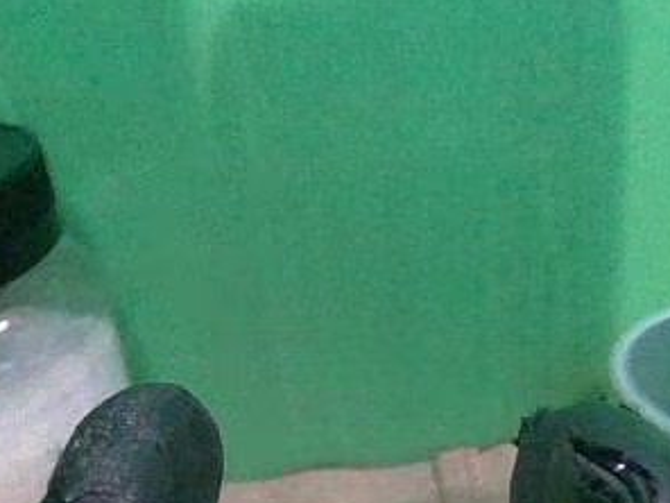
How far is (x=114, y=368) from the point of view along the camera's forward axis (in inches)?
11.53

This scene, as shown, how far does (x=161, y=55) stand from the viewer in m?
0.30

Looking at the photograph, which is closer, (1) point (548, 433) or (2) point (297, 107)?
(1) point (548, 433)

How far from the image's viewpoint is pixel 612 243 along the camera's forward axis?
33.3 centimetres

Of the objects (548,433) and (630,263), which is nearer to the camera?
(548,433)

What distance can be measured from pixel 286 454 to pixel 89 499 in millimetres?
297

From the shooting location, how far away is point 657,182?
1.066 ft

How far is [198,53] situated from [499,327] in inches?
5.71

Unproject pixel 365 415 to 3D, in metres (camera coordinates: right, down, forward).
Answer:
(0.012, 0.064, 0.357)

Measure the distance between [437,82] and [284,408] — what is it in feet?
0.44

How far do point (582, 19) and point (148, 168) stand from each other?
0.15 m

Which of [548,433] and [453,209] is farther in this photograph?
[453,209]

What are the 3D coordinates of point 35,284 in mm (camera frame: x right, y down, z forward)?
(-85, 9, 258)

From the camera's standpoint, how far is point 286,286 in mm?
333

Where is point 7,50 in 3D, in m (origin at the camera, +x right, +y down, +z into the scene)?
(-0.103, -0.063, 0.295)

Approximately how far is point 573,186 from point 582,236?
0.063 feet

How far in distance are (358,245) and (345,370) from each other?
0.05m

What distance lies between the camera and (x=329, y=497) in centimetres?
35.3

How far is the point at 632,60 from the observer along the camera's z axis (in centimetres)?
30.7

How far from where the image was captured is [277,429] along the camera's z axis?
35.8 cm

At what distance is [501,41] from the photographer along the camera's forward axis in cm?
30.2

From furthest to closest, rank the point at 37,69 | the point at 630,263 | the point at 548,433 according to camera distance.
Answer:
the point at 630,263
the point at 37,69
the point at 548,433

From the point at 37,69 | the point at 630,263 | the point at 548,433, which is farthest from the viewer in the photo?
the point at 630,263
